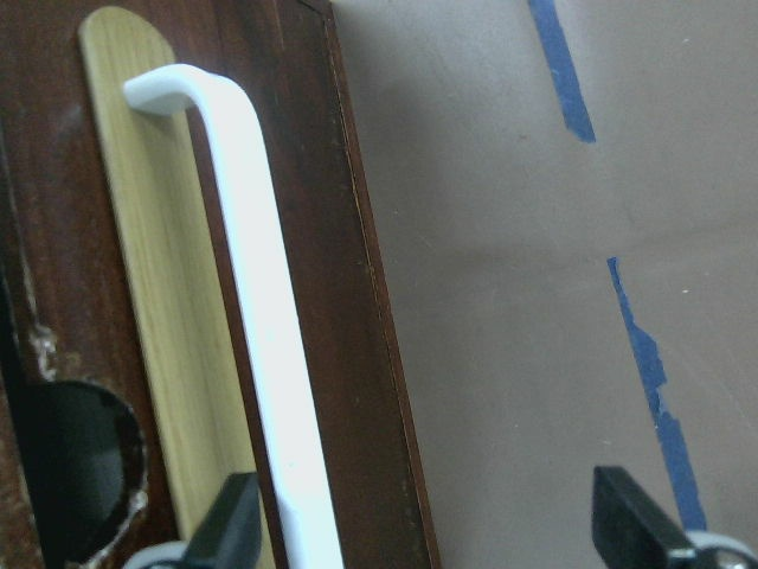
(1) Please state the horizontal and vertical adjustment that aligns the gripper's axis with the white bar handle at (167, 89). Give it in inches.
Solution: Left 2.5 inches, then up 4.3 inches
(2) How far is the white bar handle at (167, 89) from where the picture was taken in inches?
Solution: 5.3 inches
